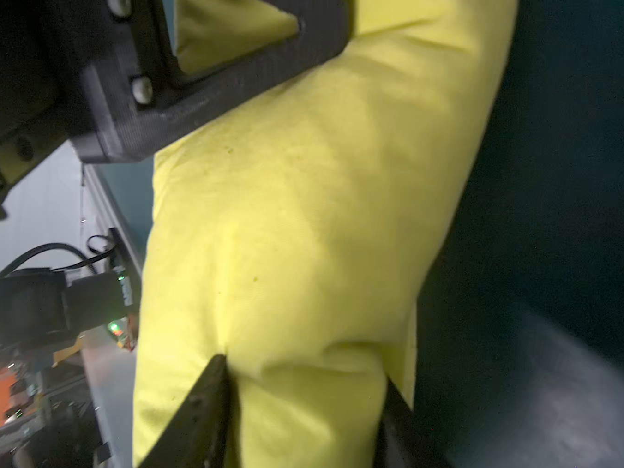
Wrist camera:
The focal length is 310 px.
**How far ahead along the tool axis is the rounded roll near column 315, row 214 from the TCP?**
10 mm

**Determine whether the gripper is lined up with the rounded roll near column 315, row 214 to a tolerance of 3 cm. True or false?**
false

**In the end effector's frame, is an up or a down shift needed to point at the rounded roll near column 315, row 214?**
up

